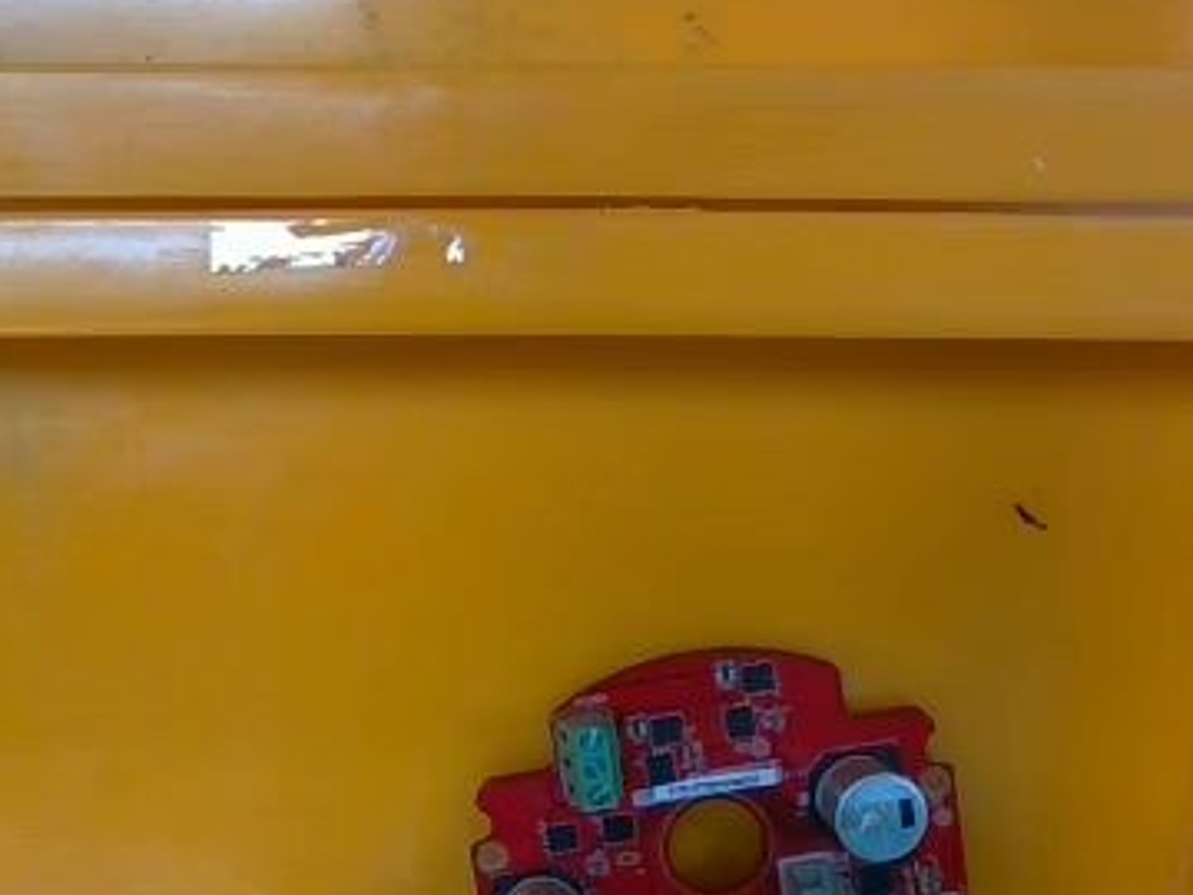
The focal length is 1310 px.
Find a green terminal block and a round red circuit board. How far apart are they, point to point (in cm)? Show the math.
Green terminal block: at (588, 750), depth ≈ 23.5 cm
Round red circuit board: at (581, 890), depth ≈ 24.6 cm
Gap across the image ≈ 2.7 cm
Depth gap = 24.6 - 23.5 = 1.1 cm
Distance = sqrt(gap across the image^2 + depth gap^2) = sqrt(2.7^2 + 1.1^2) = 2.9 cm
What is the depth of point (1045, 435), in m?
0.230
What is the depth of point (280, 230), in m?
0.159
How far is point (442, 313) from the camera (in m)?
0.162
